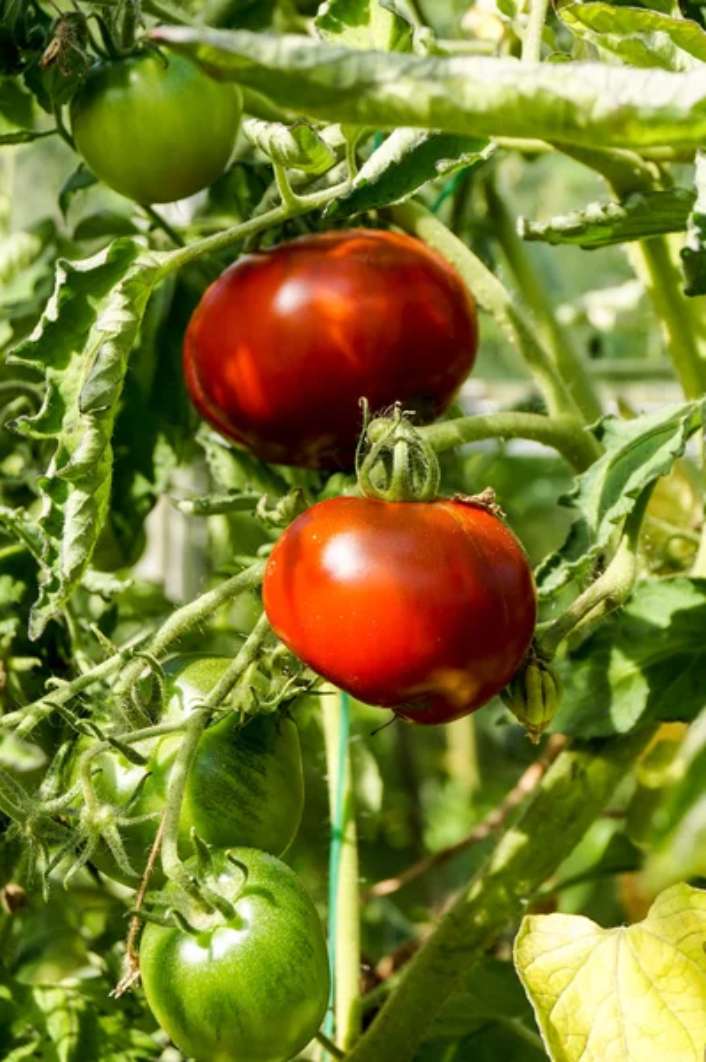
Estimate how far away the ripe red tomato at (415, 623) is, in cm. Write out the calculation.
Endpoints: (263, 606), (537, 606)
True span ~ 6.6 cm
Span in pixels = 537 - 263 = 274 px
Focal length ~ 3090 px
Depth = focal length * true span / span in pixels = 3090 * 6.6 / 274 = 74.4 cm
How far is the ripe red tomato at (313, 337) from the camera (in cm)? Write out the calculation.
Endpoints: (183, 350), (477, 350)
True span ~ 7.9 cm
Span in pixels = 477 - 183 = 294 px
Depth = focal length * true span / span in pixels = 3090 * 7.9 / 294 = 83.0 cm
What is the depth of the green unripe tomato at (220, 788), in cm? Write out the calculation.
Endpoints: (187, 657), (187, 856)
True span ~ 5.0 cm
Span in pixels = 856 - 657 = 199 px
Depth = focal length * true span / span in pixels = 3090 * 5.0 / 199 = 77.6 cm
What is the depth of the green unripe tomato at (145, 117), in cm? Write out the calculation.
Endpoints: (69, 118), (241, 118)
True span ~ 4.7 cm
Span in pixels = 241 - 69 = 172 px
Depth = focal length * true span / span in pixels = 3090 * 4.7 / 172 = 84.4 cm
